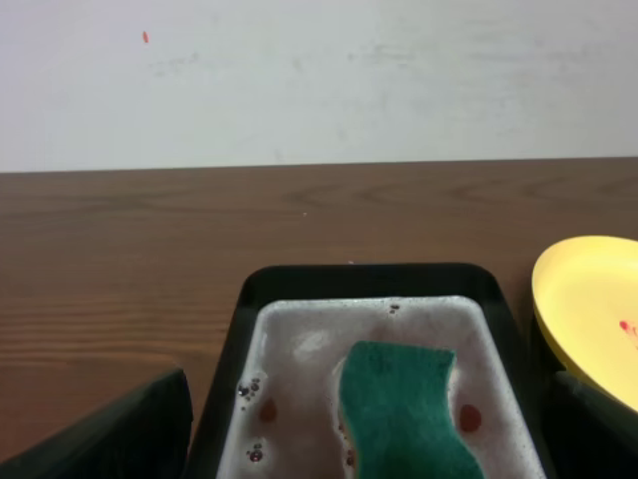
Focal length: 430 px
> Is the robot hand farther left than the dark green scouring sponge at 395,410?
yes
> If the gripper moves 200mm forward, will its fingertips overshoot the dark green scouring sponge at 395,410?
yes
